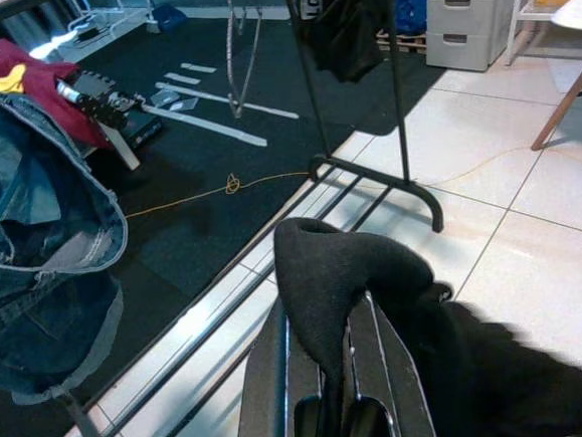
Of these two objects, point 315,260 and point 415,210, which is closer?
point 315,260

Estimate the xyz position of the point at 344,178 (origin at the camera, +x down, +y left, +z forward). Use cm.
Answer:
(-14.1, -18.7, 142.9)

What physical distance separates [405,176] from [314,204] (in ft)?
1.137

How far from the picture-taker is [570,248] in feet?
3.413

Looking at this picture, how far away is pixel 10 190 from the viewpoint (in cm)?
43.6

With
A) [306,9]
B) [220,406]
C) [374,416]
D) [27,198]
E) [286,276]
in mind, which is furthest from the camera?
[220,406]

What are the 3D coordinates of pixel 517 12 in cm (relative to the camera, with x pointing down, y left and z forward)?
(-80.9, -88.8, 158.5)

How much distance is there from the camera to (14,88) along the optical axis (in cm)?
142.3

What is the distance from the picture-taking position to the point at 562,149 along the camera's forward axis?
1300mm

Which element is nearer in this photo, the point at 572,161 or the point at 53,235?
the point at 53,235

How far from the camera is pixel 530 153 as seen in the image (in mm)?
1312

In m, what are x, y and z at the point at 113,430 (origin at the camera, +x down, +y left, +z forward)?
(0.516, 0.433, 0.988)

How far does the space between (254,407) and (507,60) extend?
6.605ft

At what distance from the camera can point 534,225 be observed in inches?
43.92

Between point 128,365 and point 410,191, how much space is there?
917mm

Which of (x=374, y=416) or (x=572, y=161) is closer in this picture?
(x=374, y=416)

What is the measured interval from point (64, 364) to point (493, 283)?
0.944m

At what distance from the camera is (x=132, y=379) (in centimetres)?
109.2

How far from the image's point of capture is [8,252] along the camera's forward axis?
1.450 ft

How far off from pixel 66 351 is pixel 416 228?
0.951 metres

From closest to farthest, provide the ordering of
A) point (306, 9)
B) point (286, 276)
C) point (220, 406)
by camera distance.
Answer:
point (286, 276) < point (306, 9) < point (220, 406)

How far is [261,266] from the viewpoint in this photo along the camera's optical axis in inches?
49.26
